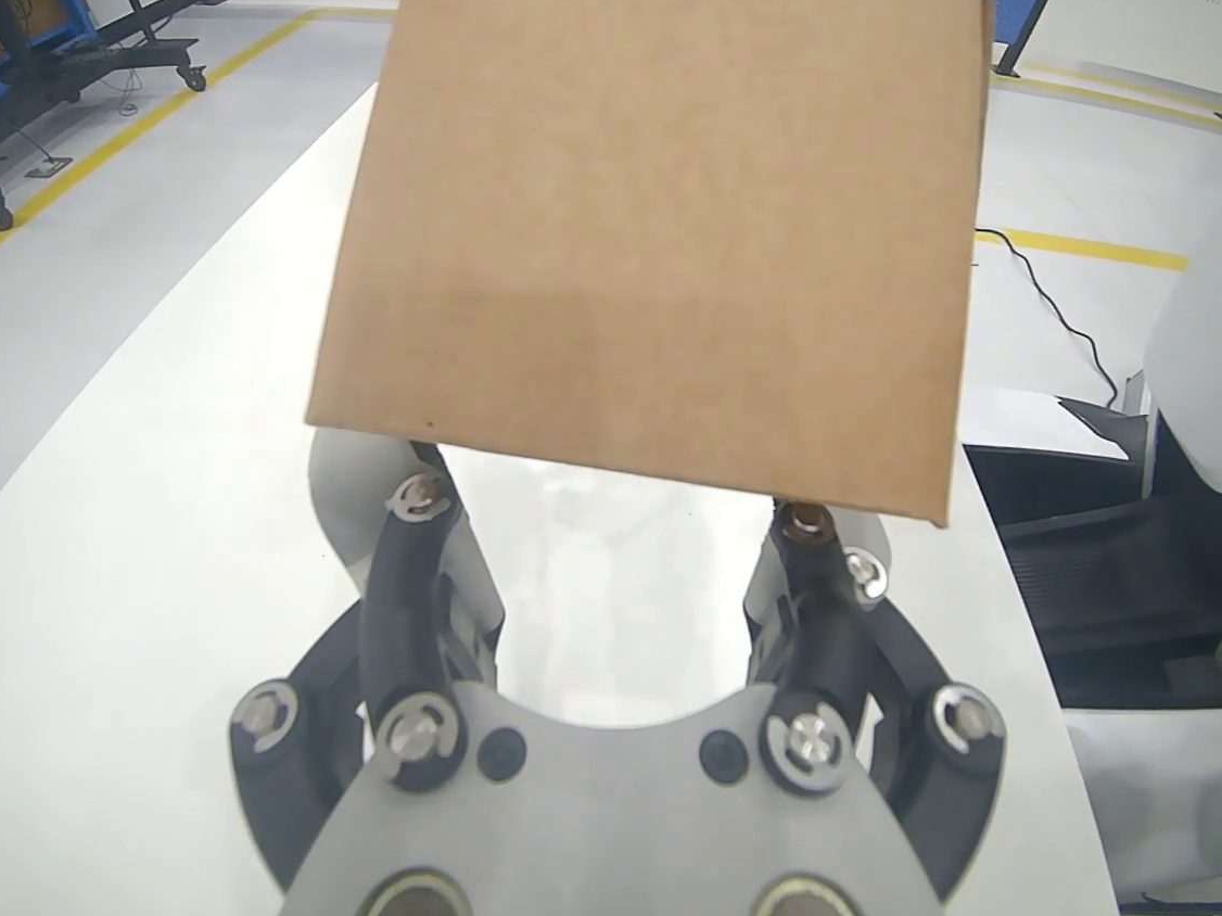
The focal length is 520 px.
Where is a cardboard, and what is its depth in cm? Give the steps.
Location: (665, 202)
Opposite edges: (369, 131), (971, 226)
Apparent span = √((971 - 369)² + (226 - 131)²) = 609 px
Physical span ≈ 9.2 cm
Depth = focal length · physical span / apparent span = 520 · 9.2 / 609 = 7.9 cm
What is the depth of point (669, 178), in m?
0.075
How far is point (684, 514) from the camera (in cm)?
30.5
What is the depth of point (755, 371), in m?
0.073
